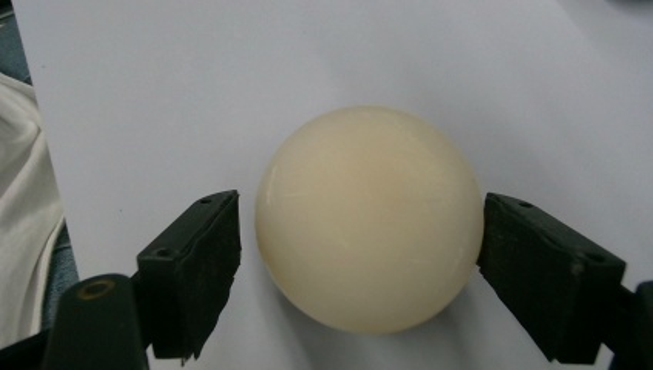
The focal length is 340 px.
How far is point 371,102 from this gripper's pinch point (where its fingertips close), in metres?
0.047

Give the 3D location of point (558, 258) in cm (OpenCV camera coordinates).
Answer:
(4.6, 1.5, 6.6)

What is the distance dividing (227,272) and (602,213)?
128 mm

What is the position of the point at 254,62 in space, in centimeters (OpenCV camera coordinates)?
(-3.1, -5.3, 14.4)

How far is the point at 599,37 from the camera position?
13.5 centimetres

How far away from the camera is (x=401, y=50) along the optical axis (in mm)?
140

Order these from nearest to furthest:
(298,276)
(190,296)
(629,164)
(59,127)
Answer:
(190,296), (298,276), (629,164), (59,127)

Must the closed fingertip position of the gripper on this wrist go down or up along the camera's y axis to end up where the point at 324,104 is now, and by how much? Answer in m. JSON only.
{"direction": "up", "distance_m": 0.039}

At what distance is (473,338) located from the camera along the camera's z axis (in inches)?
4.35

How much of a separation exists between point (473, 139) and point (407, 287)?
0.228ft

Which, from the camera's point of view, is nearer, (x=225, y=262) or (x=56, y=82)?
(x=225, y=262)

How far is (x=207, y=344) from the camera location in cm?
11.6

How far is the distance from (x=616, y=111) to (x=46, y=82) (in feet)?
0.780

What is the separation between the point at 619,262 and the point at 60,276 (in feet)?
0.900

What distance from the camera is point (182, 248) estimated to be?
0.062 meters

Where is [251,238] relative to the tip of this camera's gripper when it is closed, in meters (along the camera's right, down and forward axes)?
(-0.036, 0.013, 0.012)

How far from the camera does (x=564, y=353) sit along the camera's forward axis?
0.066m

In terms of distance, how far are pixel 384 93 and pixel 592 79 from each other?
81 millimetres

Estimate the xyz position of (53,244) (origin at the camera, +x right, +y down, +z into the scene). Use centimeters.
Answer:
(-17.8, 3.9, 21.6)

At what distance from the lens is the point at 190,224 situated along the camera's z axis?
0.072 metres

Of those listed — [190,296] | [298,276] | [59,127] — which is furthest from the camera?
[59,127]

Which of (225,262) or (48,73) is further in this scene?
(48,73)

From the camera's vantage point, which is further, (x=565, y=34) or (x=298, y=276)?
(x=565, y=34)

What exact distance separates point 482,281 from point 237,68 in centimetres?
12.7

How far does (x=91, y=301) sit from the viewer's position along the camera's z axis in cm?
5.7

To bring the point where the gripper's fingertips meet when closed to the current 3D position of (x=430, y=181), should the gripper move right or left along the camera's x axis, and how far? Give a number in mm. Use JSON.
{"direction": "right", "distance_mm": 20}

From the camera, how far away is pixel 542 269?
6.9 centimetres
